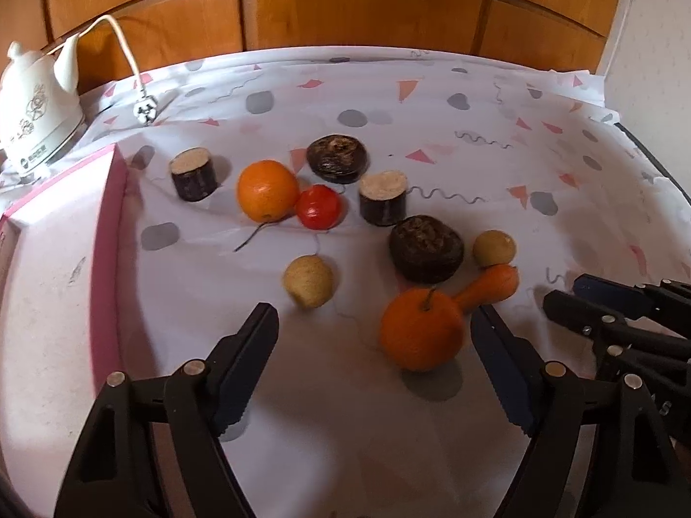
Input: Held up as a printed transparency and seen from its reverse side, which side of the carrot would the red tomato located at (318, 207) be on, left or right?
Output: right
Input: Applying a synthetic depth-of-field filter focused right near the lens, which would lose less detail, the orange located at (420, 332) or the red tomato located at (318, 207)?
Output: the orange
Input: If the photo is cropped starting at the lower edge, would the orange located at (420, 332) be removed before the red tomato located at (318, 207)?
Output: yes
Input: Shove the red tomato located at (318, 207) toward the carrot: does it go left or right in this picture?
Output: right
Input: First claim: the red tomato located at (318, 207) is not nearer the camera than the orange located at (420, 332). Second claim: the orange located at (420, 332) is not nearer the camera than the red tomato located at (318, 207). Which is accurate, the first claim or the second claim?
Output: the first claim
